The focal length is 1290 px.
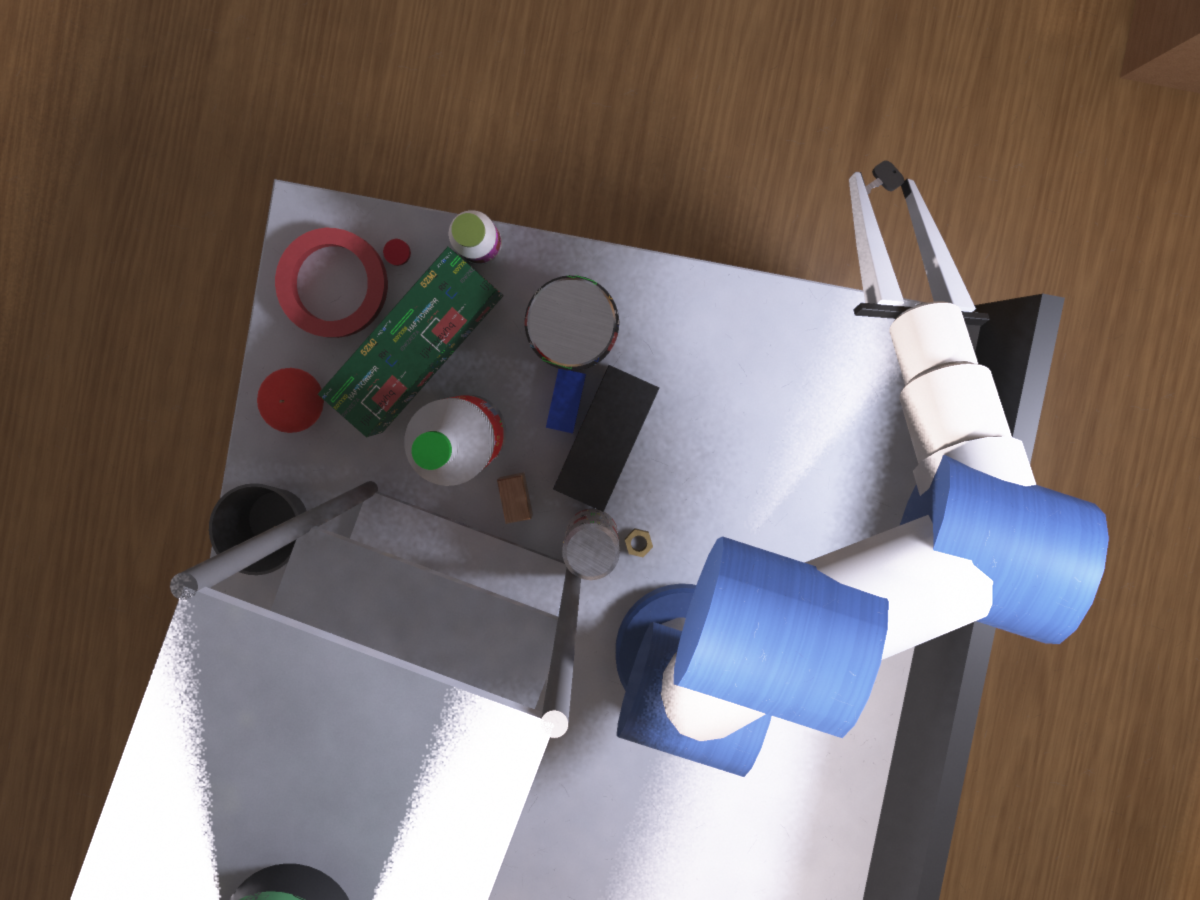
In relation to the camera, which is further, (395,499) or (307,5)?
(307,5)

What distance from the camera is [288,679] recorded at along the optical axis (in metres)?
0.731

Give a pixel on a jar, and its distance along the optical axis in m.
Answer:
(571, 322), 1.169 m

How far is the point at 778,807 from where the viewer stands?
52.72 inches

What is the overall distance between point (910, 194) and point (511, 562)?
21.07 inches

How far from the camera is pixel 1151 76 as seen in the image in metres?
1.995

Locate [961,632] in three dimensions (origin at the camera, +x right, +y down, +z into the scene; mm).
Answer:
(331, 167, 1186)

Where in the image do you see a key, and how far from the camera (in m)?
(886, 177), 1.048 m

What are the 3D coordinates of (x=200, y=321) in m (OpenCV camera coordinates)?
(-0.637, -0.205, 2.062)

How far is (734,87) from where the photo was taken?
203.9 centimetres

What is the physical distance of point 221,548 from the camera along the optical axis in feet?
4.078

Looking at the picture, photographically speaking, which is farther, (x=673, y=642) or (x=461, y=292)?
(x=461, y=292)

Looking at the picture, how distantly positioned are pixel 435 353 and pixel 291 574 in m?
0.287

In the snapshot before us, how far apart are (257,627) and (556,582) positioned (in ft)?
1.968

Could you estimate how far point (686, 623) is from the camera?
90.4 centimetres

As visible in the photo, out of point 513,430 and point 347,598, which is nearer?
point 347,598

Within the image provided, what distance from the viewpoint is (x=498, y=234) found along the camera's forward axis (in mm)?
1261

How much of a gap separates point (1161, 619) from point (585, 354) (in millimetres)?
1352

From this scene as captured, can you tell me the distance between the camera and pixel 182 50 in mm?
2035
